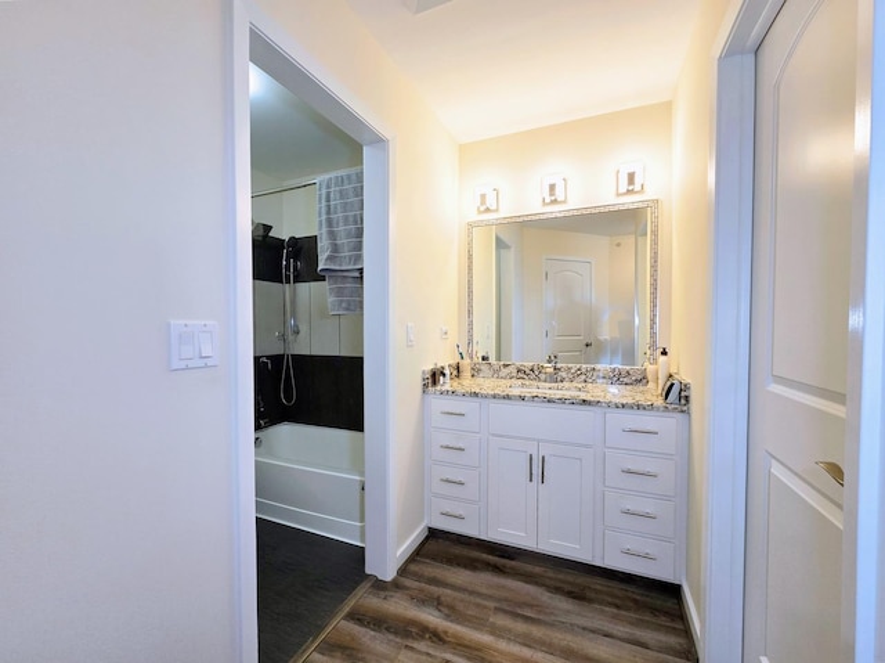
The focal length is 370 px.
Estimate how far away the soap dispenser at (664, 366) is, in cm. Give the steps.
Edge pixels: (661, 347), (661, 391)
True size: about 23.7 cm
Apparent size = 391 - 347 = 44 px
Distance = focal length * true size / apparent size = 370 * 23.7 / 44 = 199.3 cm
